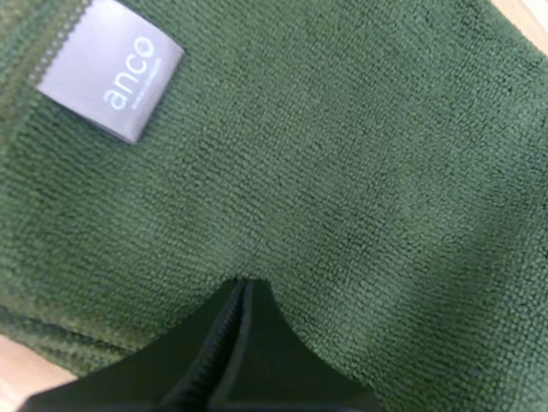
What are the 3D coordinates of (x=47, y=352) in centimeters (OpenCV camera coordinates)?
(-6.2, 4.0, 10.5)

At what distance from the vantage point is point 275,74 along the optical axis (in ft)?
0.408

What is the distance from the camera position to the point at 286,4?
0.125 m

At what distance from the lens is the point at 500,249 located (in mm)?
137

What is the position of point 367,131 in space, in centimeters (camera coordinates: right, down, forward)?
(3.4, -2.7, 13.4)

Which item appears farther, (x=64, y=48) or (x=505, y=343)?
(x=505, y=343)

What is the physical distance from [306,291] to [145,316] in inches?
1.94

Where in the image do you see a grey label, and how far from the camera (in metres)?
(111, 66), 0.101 metres

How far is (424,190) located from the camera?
5.50 inches

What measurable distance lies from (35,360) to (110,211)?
0.177 ft

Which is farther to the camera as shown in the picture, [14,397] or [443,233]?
[443,233]

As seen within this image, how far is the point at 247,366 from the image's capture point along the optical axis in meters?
0.067

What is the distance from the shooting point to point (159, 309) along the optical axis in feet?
0.359

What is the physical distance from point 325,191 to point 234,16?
2.51 inches

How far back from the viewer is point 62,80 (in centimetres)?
9.9

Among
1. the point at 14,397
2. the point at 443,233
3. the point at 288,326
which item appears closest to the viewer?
the point at 288,326

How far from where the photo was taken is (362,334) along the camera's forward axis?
0.127 meters

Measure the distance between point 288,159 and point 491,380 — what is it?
0.320ft
